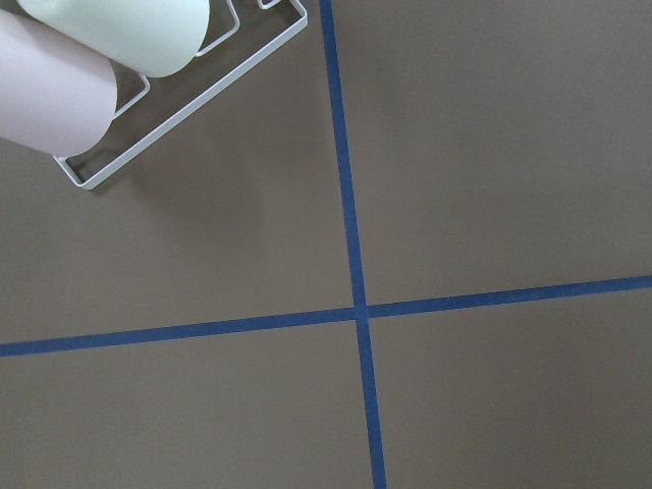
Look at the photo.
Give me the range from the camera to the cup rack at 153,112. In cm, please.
~37.2cm
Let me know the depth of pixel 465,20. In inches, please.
~15.0in
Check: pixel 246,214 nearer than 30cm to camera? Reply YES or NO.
NO
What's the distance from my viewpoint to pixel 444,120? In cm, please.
~37.4cm
